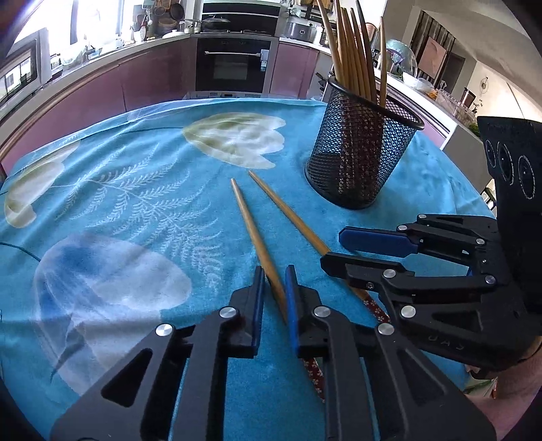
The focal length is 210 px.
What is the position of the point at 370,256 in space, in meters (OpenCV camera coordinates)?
(0.079, 0.031, 0.155)

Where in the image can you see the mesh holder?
[358,152]

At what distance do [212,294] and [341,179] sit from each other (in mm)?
137

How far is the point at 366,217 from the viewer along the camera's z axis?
183mm

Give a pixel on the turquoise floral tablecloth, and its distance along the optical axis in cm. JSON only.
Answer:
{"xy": [136, 203], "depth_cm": 14.8}

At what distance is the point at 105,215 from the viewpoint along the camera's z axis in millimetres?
134

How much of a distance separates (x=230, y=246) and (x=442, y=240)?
14.8 centimetres

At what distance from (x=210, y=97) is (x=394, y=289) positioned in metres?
2.518

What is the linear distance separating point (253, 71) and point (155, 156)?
224.0 centimetres

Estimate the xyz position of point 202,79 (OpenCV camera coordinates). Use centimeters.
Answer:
(-77.1, -152.5, 181.7)

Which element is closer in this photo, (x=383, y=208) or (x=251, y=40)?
(x=383, y=208)

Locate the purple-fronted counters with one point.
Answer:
(102, 88)

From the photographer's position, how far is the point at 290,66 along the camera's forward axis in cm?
181.4

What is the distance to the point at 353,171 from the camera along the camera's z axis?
6.38 inches

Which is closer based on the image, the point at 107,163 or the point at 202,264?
the point at 202,264

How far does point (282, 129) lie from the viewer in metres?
0.256

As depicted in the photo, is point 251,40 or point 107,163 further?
point 251,40

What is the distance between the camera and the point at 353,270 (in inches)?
4.46

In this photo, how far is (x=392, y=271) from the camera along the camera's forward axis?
0.315ft

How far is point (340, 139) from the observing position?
15.2 centimetres
